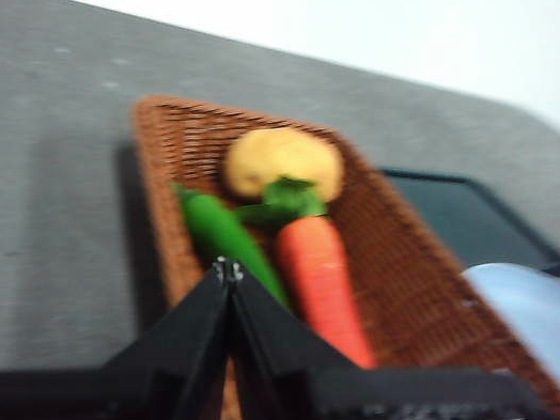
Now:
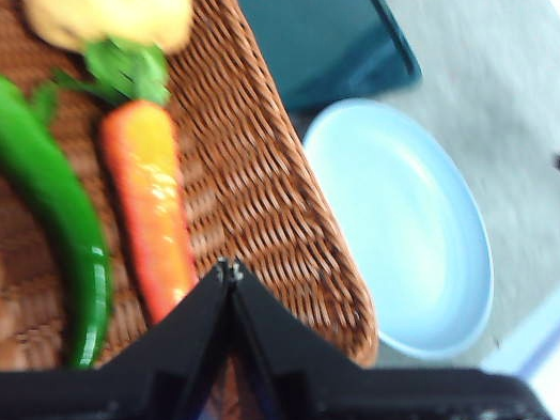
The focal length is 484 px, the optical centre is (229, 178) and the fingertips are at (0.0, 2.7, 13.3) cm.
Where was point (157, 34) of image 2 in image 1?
[317, 178]
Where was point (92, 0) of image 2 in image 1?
[271, 155]
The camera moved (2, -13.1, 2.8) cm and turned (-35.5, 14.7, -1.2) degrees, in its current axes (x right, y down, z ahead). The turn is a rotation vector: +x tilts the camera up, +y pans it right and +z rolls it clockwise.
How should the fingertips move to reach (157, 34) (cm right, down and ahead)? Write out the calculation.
Same point in image 1: (317, 178)
Lens distortion: small
With the camera's turn undone = (317, 178) rotated by (35.5, -14.7, 1.2) degrees = (197, -165)
Parallax in y = -165 - 34 = -199 px
Pixels from centre = -165 - 178 = -343 px
Depth = (focal length * move down - pixels from centre * move ahead) / parallax = (484 * (-13.1) - (-343) * 2.8) / (-199) = (-6340.4 - (-960.4)) / (-199) = -5380 / (-199) = 27.0 cm
Right of the camera = (x - centre x) * depth / focal length = (157 - 229) * 27.0 / 484 = -4.0 cm
Down from the camera = (y - centre y) * depth / focal length = (34 - 178) * 27.0 / 484 = -8.0 cm
Offset = (right, down, depth) - fingertips = (-4.0, -8.0, 27.0) - (0.0, 2.7, 13.3) = (-4.0, -10.7, 13.7) cm
Between the fingers? no
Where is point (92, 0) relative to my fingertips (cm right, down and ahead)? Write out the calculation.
Same point in image 1: (271, 155)
Lens distortion: small
With the camera's turn undone = (271, 155) rotated by (35.5, -14.7, 1.2) degrees = (140, -208)
Parallax in y = -208 - 0 = -208 px
Pixels from centre = -208 - 178 = -386 px
Depth = (focal length * move down - pixels from centre * move ahead) / parallax = (484 * (-13.1) - (-386) * 2.8) / (-208) = (-6340.4 - (-1080.8)) / (-208) = -5259.6 / (-208) = 25.3 cm
Right of the camera = (x - centre x) * depth / focal length = (92 - 229) * 25.3 / 484 = -7.2 cm
Down from the camera = (y - centre y) * depth / focal length = (0 - 178) * 25.3 / 484 = -9.3 cm
Offset = (right, down, depth) - fingertips = (-7.2, -9.3, 25.3) - (0.0, 2.7, 13.3) = (-7.2, -12.0, 12.0) cm
Between the fingers? no
